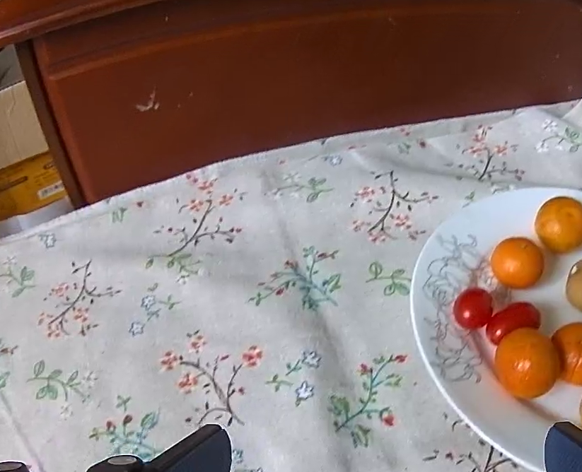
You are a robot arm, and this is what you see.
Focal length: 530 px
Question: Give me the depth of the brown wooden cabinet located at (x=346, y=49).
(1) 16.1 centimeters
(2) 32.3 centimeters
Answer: (2)

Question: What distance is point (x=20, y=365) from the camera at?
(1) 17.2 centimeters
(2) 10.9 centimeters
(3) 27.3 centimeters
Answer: (3)

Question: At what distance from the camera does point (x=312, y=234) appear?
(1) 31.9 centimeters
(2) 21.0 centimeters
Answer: (1)

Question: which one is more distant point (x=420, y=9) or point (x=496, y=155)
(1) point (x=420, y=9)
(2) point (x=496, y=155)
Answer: (2)

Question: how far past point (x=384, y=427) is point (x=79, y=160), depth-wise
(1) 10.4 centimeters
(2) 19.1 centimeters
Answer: (1)

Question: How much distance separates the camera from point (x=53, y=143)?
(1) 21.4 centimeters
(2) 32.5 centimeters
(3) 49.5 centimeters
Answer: (2)

